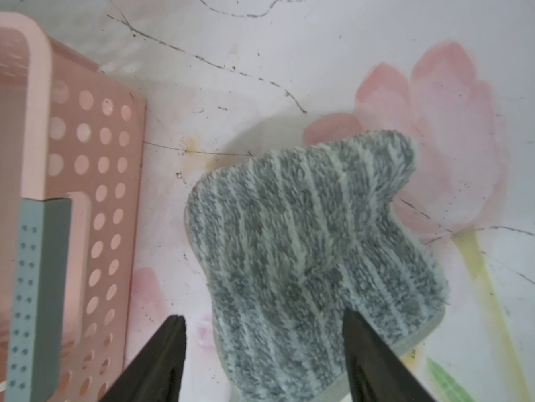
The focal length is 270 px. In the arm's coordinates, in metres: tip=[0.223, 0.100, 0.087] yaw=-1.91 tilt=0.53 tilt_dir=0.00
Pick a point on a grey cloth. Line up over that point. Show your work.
Grey cloth: at (305, 248)
Spot straight below the gripper: (273, 298)
Error right in the image ≈ 0.014 m
Error up in the image ≈ 0.022 m
Image right, in the arm's axes = (cos(yaw), sin(yaw)) = (cos(-1.91), sin(-1.91)) = (-0.333, -0.943)
Image up, in the arm's axes = (-sin(yaw), cos(yaw)) = (0.943, -0.333)
Move = error right × image right + error up × image up = 0.014 × (-0.333, -0.943) + 0.022 × (0.943, -0.333) = (0.016, -0.021) m
Goal = tip + move = (0.223, 0.100) + (0.016, -0.021) = (0.239, 0.079) m
Distance to move = √(0.016² + (-0.021)²) = 0.026 m
Lined up already (within 0.02 m)? 0.026 ≥ 0.02, so no
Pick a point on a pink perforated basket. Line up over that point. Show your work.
Pink perforated basket: at (5, 122)
Spot straight below the gripper: (273, 298)
Error right in the image ≈ -0.212 m
Error up in the image ≈ 0.090 m
Image right, in the arm's axes = (cos(yaw), sin(yaw)) = (cos(-1.91), sin(-1.91)) = (-0.333, -0.943)
Image up, in the arm's axes = (-sin(yaw), cos(yaw)) = (0.943, -0.333)
Move = error right × image right + error up × image up = -0.212 × (-0.333, -0.943) + 0.090 × (0.943, -0.333) = (0.155, 0.170) m
Goal = tip + move = (0.223, 0.100) + (0.155, 0.170) = (0.378, 0.270) m
Distance to move = √(0.155² + 0.170²) = 0.230 m
Lined up already (within 0.02 m)? 0.230 ≥ 0.02, so no
